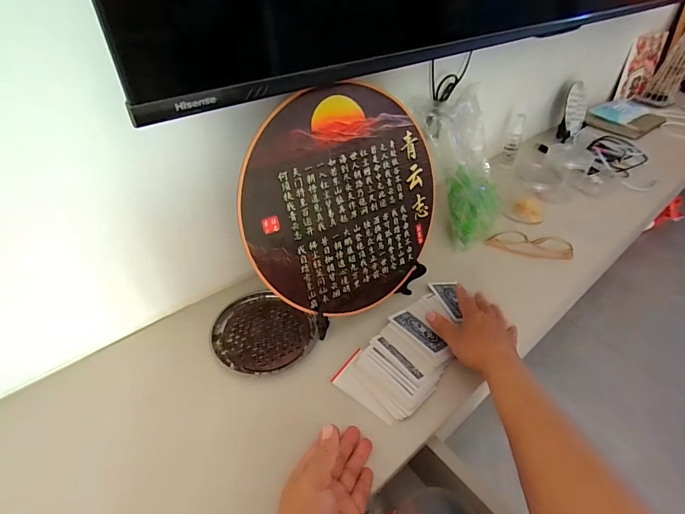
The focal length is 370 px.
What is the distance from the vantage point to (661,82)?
1611 millimetres

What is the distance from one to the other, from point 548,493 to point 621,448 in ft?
3.039

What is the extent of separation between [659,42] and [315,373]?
199.9 centimetres

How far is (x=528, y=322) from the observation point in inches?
40.58

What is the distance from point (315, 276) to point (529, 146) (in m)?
0.961

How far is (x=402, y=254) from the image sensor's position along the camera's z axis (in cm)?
55.6

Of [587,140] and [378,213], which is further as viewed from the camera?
[587,140]

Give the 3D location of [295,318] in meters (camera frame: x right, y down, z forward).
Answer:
(-0.071, 0.094, 0.559)

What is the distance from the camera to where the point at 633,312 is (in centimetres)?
139.2

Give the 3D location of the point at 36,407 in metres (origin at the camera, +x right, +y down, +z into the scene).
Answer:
(-0.401, 0.197, 0.480)

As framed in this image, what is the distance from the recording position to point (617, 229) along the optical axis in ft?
3.309

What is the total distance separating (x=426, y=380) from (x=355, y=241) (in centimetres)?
20.2

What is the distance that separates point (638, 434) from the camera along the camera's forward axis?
3.156ft

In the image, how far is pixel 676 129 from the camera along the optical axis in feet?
4.647

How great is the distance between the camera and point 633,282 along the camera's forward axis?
1.413 metres

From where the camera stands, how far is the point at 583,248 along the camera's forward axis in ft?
3.265

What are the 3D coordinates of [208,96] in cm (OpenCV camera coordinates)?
(-11.5, -13.7, 31.6)

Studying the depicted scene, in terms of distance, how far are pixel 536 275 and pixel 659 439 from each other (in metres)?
0.484

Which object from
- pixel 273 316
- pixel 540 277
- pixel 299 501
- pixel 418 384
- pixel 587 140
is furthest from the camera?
pixel 587 140

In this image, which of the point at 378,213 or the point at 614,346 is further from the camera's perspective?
the point at 614,346

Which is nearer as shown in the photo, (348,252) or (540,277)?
(348,252)

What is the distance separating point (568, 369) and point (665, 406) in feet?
0.912

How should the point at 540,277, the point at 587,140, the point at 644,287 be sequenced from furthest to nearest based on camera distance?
the point at 644,287 > the point at 587,140 > the point at 540,277
